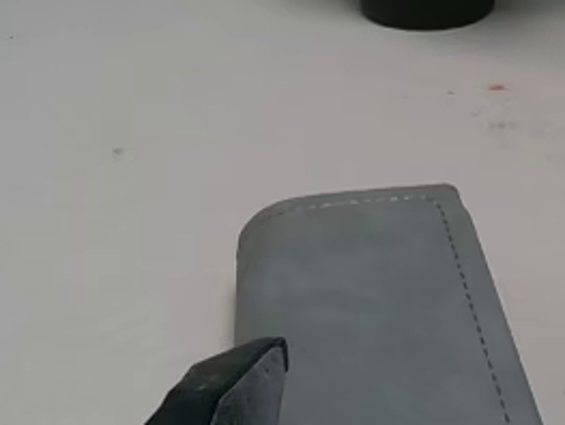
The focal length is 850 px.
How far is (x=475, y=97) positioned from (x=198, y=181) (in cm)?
10.4

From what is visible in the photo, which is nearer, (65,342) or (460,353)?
(460,353)

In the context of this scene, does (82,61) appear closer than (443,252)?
No

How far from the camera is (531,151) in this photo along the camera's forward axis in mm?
266

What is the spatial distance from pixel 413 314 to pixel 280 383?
5.5 cm

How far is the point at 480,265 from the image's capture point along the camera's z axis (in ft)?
0.596

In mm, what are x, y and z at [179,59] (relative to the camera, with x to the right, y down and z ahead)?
(-39, -60, 354)

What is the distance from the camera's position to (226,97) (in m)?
0.320

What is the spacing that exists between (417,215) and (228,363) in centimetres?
9.6

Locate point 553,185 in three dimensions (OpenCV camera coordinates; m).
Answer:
(0.082, -0.008, 0.248)

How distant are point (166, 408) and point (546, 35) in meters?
0.288

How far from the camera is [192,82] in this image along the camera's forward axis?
33.3 cm

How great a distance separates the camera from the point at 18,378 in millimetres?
207

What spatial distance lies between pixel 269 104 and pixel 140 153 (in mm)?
50

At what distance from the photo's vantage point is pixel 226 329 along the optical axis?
0.212 metres

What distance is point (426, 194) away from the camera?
8.08 inches

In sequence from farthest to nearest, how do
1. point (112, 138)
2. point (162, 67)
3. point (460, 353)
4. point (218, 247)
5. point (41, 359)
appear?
point (162, 67)
point (112, 138)
point (218, 247)
point (41, 359)
point (460, 353)

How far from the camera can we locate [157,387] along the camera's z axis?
198 mm

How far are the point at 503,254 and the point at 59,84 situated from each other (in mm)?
196

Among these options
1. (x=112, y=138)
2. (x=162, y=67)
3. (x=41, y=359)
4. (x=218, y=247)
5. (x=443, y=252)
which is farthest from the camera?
(x=162, y=67)

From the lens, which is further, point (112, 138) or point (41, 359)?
point (112, 138)

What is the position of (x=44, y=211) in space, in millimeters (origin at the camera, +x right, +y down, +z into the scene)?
(-69, 0, 269)

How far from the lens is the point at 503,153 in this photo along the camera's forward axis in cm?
26.6
